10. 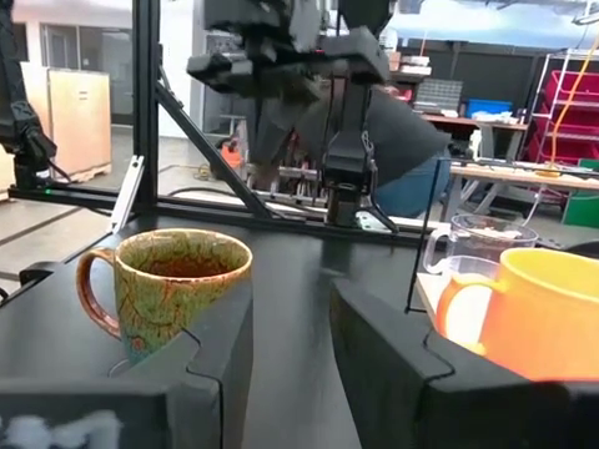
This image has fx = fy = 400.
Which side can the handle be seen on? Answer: left
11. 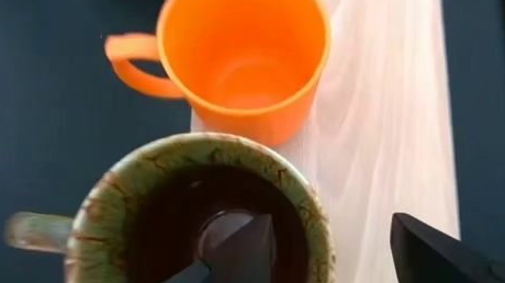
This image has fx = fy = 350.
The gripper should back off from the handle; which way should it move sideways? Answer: right
